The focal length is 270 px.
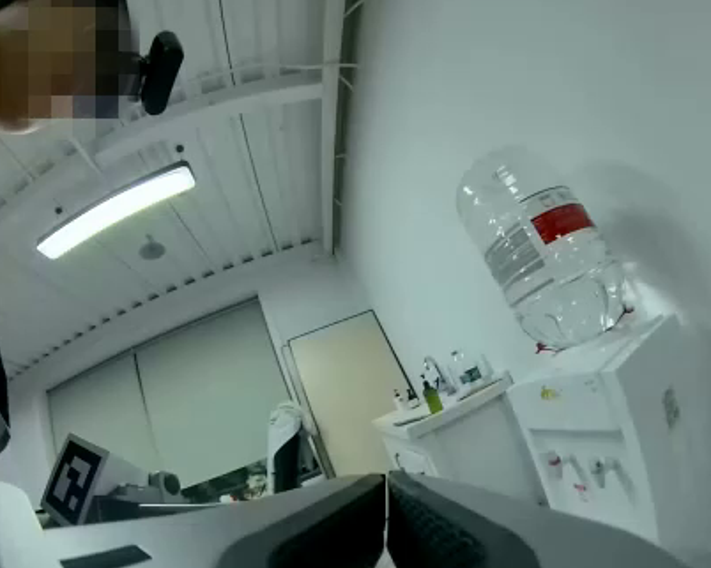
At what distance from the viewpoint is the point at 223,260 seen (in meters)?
2.683

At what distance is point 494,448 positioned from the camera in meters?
0.830

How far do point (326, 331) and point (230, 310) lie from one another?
119.0cm

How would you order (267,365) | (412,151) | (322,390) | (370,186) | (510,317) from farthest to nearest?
(267,365) → (322,390) → (370,186) → (412,151) → (510,317)

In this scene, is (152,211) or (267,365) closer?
(152,211)

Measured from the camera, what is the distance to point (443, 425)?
850 millimetres

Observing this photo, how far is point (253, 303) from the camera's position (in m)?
2.830

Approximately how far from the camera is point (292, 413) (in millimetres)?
1738

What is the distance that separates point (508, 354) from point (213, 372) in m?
2.671

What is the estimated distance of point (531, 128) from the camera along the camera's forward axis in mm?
611

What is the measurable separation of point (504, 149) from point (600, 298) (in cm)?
34.3

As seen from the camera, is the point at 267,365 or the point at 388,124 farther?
the point at 267,365

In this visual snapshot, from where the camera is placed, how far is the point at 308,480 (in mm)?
2107

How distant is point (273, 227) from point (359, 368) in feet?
5.111

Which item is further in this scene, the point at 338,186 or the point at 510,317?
the point at 338,186

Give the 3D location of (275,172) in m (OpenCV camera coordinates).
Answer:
(-0.629, -0.877, 2.068)

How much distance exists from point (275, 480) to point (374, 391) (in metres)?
1.010

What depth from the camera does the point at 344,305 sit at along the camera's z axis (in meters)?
2.581

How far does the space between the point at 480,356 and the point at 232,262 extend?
2568 millimetres

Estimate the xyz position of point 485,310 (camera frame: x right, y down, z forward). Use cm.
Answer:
(52.1, 9.5, 99.5)

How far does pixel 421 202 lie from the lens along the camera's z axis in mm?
1246

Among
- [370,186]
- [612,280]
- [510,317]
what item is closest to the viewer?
[612,280]

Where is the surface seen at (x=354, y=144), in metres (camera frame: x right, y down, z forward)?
(-0.019, -0.950, 1.780)
